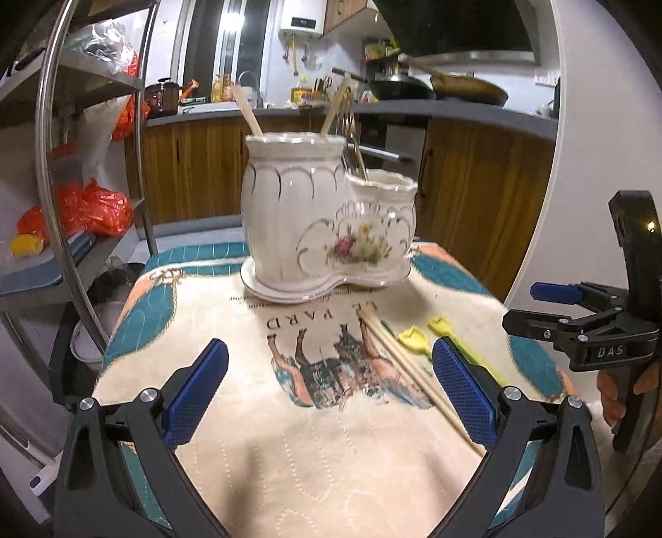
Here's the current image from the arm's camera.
What's the distance to the point at (x=133, y=229) from the camera position? Tell me briefly.
It's 51.7 in away.
Distance of the point at (x=411, y=251) from the lens? Tell me briefly.
Looks like 14.3 in.
The point at (x=170, y=192) — depth? Tell me briefly.
52.2 in, roughly.
How far away does the point at (x=239, y=481) sit from the point where this was shot? Tell me briefly.
4.0 in, roughly.
